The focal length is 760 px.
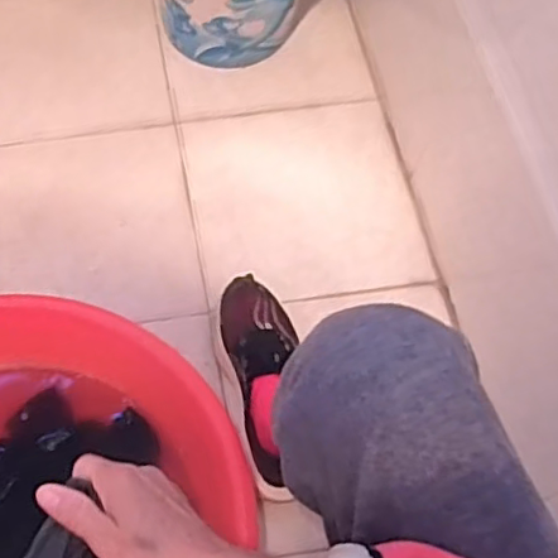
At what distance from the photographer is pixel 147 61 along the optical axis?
116.1 centimetres

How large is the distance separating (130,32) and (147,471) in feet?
2.943

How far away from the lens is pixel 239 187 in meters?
1.070

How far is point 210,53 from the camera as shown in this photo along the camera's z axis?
45.64 inches

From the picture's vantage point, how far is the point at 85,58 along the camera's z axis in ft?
3.798

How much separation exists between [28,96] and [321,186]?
0.462 m

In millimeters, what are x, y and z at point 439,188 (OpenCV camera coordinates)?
(202, -115, 997)

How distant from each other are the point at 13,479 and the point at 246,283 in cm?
35.1

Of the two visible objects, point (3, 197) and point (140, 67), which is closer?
point (3, 197)

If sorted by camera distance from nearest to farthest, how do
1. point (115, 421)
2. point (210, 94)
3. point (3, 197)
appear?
point (115, 421)
point (3, 197)
point (210, 94)

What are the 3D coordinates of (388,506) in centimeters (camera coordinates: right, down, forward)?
(5.7, 12.1, 40.5)

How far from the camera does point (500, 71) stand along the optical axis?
0.832m

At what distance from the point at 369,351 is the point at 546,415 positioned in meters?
0.468

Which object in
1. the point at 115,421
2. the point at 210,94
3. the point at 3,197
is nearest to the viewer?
the point at 115,421

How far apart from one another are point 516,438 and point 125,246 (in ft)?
1.737

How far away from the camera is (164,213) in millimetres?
1023

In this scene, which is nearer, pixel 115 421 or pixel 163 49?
pixel 115 421

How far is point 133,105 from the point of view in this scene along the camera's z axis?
1.108 m

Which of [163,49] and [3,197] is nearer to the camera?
[3,197]

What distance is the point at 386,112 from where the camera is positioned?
119.0 cm

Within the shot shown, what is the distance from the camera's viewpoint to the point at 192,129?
109.6cm

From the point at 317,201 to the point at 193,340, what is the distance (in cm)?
27.7

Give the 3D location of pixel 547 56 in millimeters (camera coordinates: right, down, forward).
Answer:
(249, -210, 749)
